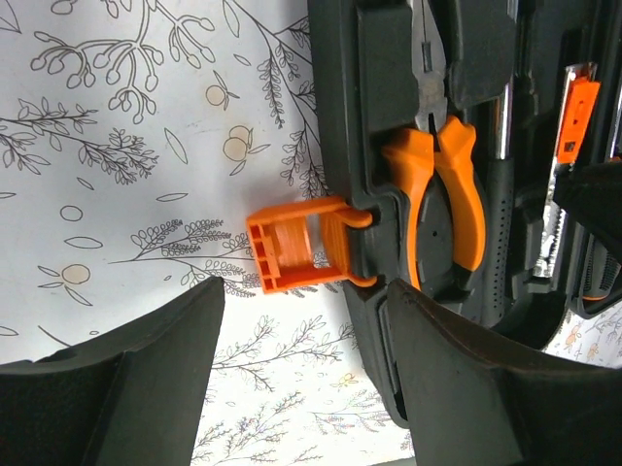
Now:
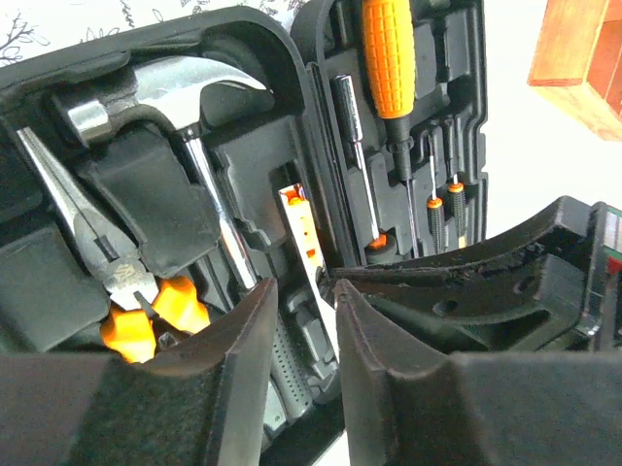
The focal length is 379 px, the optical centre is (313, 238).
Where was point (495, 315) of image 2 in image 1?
out of view
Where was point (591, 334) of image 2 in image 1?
out of view
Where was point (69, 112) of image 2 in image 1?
out of view
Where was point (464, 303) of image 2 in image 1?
out of view
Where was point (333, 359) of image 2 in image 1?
[533, 279]
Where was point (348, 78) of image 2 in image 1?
out of view
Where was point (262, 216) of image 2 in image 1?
[544, 77]
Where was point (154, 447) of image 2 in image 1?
on the gripper
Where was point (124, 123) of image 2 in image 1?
out of view
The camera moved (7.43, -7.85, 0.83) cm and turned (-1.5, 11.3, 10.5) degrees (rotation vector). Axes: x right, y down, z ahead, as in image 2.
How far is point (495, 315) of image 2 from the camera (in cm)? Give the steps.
Match in image 1: out of view, so can't triangulate
Estimated depth ≈ 11.7 cm
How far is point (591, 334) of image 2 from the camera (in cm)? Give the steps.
Match in image 1: out of view, so can't triangulate
Estimated depth ≈ 10.0 cm
